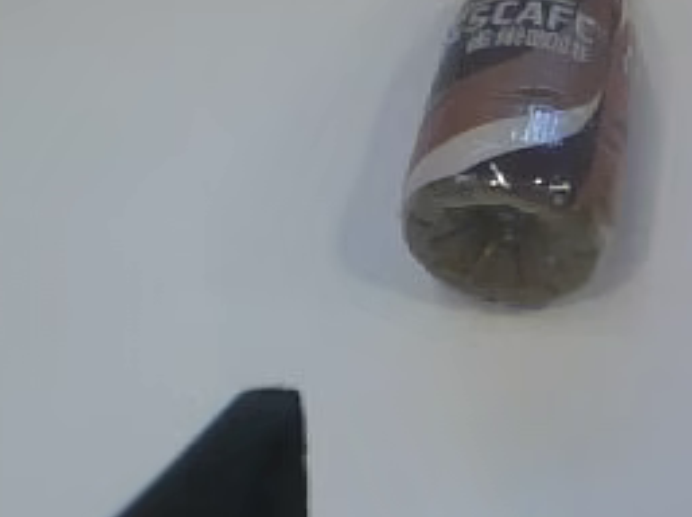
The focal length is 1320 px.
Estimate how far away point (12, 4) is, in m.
0.45
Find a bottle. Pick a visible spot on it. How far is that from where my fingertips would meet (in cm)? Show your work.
Where the fingertips would meet: at (547, 480), depth ≈ 12.0 cm
Bottle: at (523, 135), depth ≈ 33.4 cm
Ahead = object depth - fingertip depth = 33.4 - 12.0 = 21.4 cm
Right of the fingertips ≈ -0.2 cm
Down from the fingertips ≈ -3.1 cm
Distance = sqrt(ahead^2 + right^2 + down^2) = sqrt(21.4^2 + (-0.2)^2 + (-3.1)^2) = 21.6 cm
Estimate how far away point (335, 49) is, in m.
0.43
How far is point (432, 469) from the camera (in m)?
0.34
